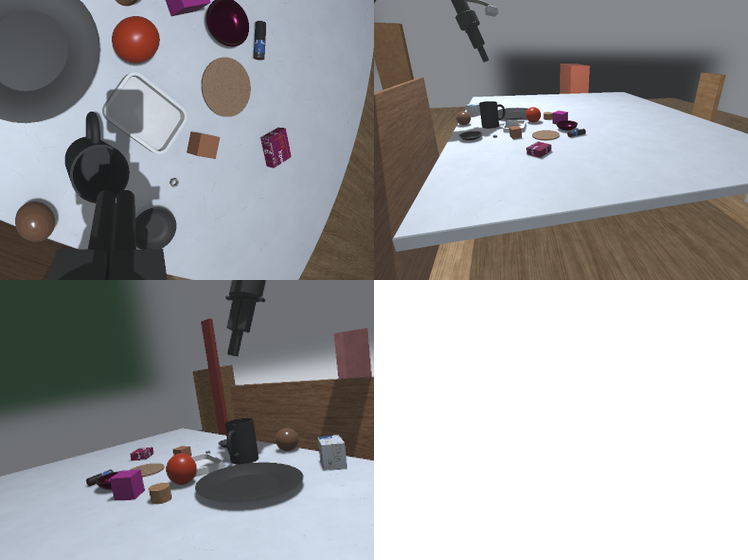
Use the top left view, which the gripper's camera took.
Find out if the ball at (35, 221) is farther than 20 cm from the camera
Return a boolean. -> True
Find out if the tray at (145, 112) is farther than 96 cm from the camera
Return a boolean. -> False
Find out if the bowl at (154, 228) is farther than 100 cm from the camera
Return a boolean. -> False
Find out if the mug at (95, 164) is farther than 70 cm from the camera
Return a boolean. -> False
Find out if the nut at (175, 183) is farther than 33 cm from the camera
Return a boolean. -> True
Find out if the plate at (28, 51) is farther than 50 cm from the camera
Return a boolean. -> False
